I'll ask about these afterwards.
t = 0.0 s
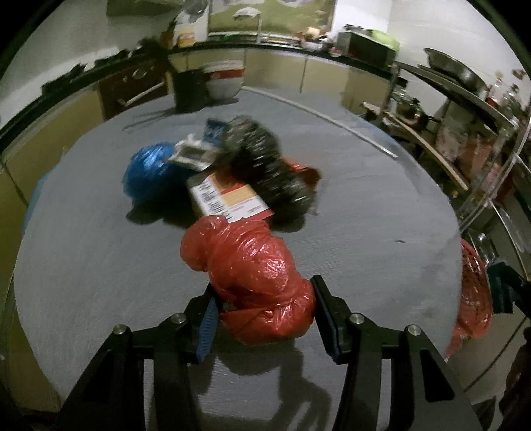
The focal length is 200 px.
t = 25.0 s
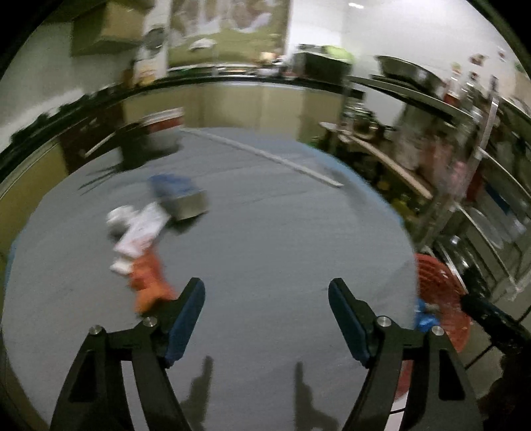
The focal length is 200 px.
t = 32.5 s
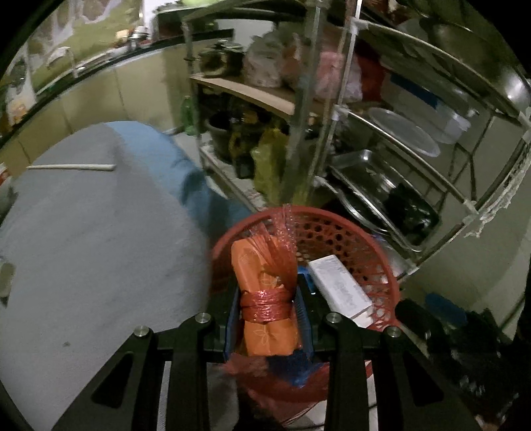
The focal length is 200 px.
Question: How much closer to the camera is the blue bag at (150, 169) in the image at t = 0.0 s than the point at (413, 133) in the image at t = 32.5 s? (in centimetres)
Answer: 12

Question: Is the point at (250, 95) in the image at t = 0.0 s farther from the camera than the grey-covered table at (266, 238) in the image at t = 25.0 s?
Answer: yes

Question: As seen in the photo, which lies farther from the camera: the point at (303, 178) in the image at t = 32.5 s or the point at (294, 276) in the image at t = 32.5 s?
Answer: point at (303, 178) in the image at t = 32.5 s

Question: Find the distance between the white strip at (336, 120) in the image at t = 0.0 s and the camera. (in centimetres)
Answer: 44

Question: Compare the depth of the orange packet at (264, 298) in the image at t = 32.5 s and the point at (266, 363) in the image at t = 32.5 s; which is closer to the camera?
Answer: orange packet at (264, 298) in the image at t = 32.5 s

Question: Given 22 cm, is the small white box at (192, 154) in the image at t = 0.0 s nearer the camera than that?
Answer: yes

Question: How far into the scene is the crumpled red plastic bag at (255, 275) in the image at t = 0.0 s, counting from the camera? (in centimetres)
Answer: 9

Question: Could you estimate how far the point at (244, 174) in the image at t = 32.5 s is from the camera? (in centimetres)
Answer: 79

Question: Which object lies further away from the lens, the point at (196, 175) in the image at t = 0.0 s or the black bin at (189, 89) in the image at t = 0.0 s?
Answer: black bin at (189, 89) in the image at t = 0.0 s

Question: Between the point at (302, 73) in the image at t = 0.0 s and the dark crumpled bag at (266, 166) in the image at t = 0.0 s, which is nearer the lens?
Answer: dark crumpled bag at (266, 166) in the image at t = 0.0 s

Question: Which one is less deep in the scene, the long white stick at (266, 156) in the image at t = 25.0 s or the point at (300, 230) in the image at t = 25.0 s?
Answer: point at (300, 230) in the image at t = 25.0 s

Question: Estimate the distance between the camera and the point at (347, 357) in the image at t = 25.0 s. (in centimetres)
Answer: 17

